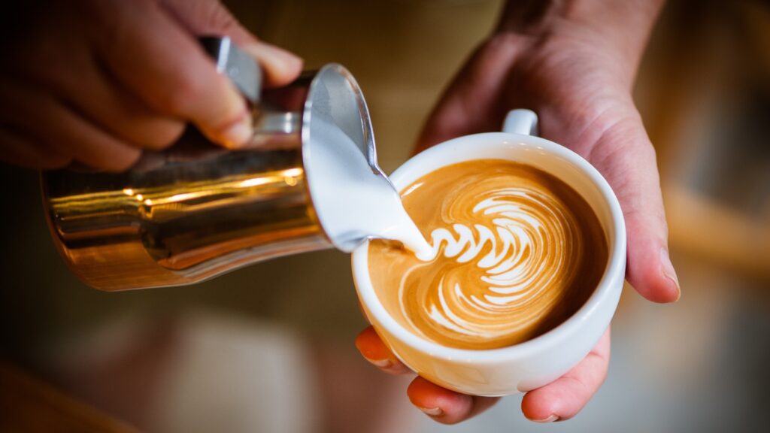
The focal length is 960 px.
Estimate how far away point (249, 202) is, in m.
0.32
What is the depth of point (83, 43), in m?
0.31
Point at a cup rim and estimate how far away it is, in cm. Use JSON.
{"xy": [532, 343], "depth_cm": 33.9}
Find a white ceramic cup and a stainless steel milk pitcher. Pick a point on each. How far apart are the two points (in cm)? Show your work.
White ceramic cup: at (535, 349), depth ~ 33.8 cm
Stainless steel milk pitcher: at (207, 189), depth ~ 32.5 cm
Gap in the image plane ~ 12.6 cm
Depth gap = 33.8 - 32.5 = 1.3 cm
Total distance = sqrt(gap in the image plane**2 + depth gap**2) = sqrt(12.6**2 + 1.3**2) = 12.7 cm
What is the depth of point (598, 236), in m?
0.38
